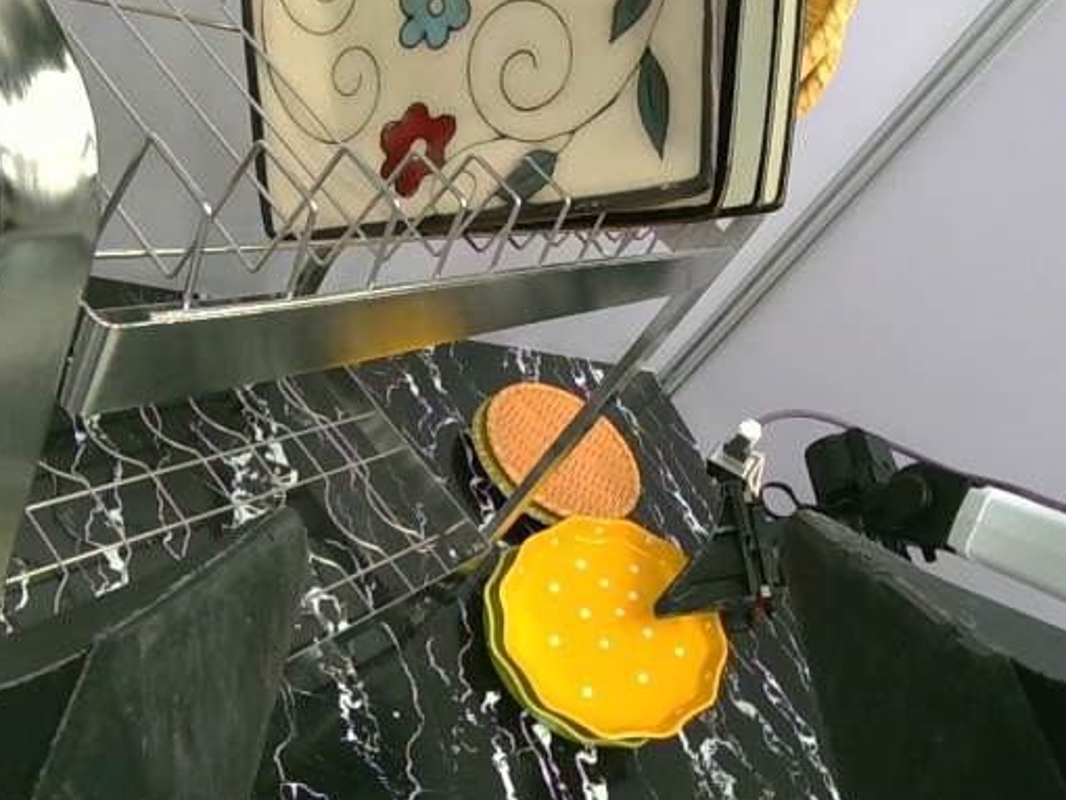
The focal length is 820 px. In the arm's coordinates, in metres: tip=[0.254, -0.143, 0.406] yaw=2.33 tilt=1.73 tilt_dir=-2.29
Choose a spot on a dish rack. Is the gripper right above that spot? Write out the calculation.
Dish rack: pixel (90, 151)
Where the gripper would land: below the image
Offset right in the image: about -0.103 m
Offset up in the image: about 0.052 m
Image right, in the arm's axes = (cos(yaw), sin(yaw)) = (cos(2.33), sin(2.33)) = (-0.688, 0.725)
Image up, in the arm's axes = (-sin(yaw), cos(yaw)) = (-0.725, -0.688)
Move = offset right * image right + offset up * image up = -0.103 * (-0.688, 0.725) + 0.052 * (-0.725, -0.688) = (0.033, -0.110) m
New position = tip + move = (0.254, -0.143) + (0.033, -0.110) = (0.287, -0.253) m
Length of the move = sqrt(0.033^2 + (-0.110)^2) = 0.115 m
Lined up (within 0.02 m)? 0.115 >= 0.02, so no
